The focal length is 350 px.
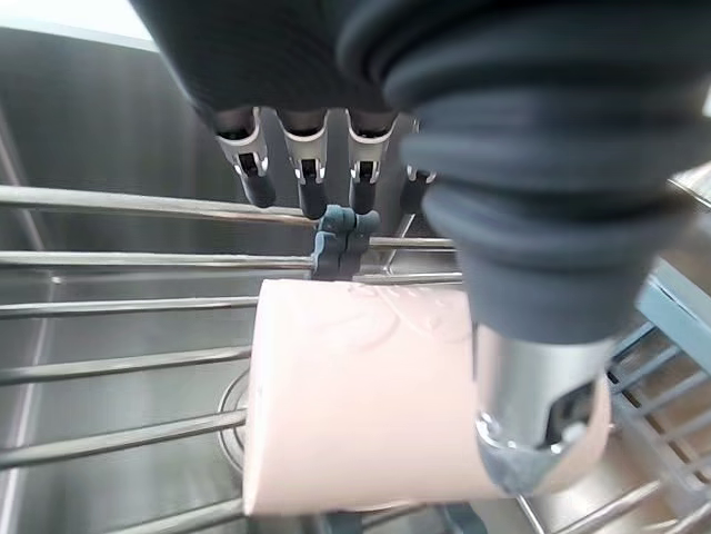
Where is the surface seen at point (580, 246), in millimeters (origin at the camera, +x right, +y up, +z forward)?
(31, 6, 49)

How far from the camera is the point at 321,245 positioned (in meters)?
0.191

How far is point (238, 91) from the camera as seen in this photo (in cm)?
8.2

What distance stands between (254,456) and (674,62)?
0.114m

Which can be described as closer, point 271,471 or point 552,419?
point 552,419

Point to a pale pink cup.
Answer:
[356, 401]

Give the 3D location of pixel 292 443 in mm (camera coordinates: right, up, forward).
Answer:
(-19, -42, 94)

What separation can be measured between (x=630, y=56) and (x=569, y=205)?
18 millimetres

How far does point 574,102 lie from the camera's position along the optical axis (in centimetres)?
4.4

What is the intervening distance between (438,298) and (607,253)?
90mm

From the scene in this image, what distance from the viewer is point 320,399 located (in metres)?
0.101

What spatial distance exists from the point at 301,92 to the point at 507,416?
82mm

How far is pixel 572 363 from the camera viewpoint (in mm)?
60

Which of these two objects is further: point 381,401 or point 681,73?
point 381,401

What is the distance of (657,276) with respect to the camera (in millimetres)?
207

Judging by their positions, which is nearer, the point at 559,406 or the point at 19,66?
the point at 559,406

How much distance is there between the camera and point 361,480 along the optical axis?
10.0cm

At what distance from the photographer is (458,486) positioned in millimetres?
107
